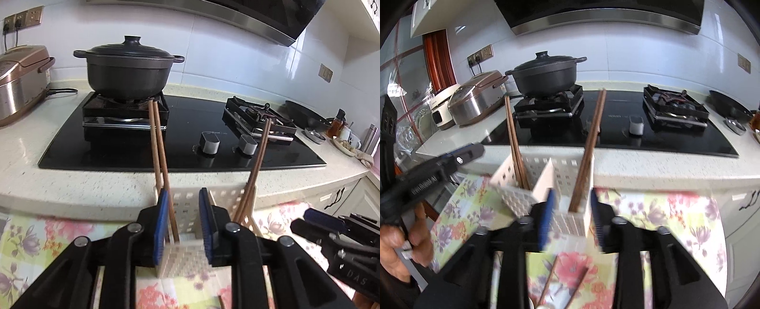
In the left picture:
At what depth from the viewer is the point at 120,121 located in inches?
15.71

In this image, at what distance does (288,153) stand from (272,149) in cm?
6.6

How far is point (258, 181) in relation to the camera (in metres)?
0.348

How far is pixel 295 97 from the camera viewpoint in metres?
0.939

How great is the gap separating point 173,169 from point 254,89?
743mm

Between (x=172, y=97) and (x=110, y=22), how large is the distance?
0.419m

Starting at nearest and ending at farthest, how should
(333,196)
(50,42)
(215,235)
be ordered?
(215,235), (50,42), (333,196)

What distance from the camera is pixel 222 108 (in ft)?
2.239

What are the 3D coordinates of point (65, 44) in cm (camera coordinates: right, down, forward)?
(-51.1, -45.6, 49.6)

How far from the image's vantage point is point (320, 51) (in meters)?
0.774

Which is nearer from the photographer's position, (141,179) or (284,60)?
(141,179)

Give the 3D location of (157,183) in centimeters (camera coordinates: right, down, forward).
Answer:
(-3.8, 3.4, 20.7)

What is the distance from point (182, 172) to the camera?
32.5 centimetres

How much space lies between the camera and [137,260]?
0.063m

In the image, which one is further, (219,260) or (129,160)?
(129,160)

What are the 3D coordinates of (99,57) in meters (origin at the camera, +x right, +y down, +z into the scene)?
(-0.193, -0.206, 0.303)

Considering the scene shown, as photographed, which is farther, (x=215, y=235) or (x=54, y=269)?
(x=215, y=235)

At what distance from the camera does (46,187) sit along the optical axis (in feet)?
0.701

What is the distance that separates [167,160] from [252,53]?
72.4 cm

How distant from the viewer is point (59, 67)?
545mm

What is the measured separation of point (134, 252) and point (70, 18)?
0.835 metres

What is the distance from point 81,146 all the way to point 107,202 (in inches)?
6.04

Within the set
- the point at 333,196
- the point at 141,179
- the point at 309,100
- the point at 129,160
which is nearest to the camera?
the point at 141,179
